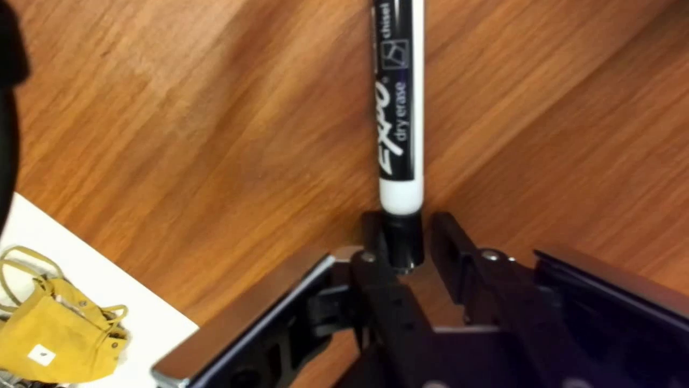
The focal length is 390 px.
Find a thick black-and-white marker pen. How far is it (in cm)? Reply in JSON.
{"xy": [393, 162], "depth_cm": 15.0}
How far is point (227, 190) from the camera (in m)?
0.166
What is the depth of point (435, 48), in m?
0.148
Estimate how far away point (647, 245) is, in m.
0.175
